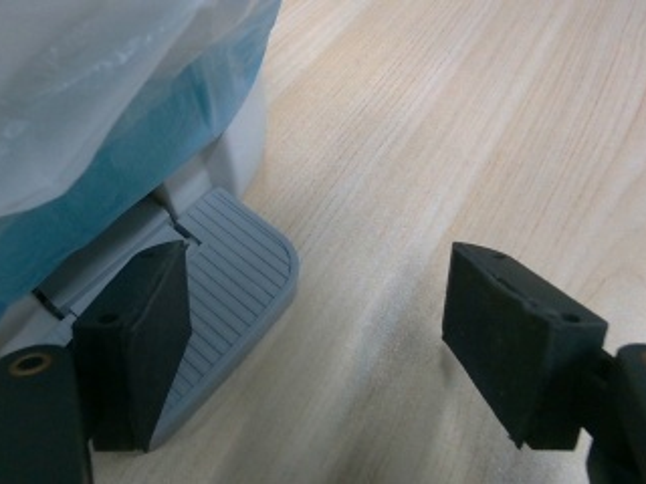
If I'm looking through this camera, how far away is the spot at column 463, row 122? roughly 0.164 metres
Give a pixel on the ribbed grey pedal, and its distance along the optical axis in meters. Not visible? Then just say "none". column 229, row 273, 0.115 metres
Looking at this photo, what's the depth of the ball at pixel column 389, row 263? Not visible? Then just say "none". none
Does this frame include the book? no
